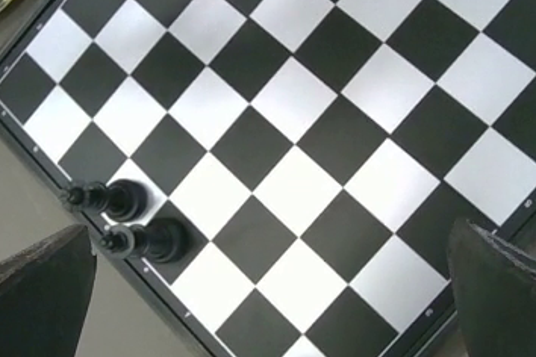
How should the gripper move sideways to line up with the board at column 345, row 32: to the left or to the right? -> right
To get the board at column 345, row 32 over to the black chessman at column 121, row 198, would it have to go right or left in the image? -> left
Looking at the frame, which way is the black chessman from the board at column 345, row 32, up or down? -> down
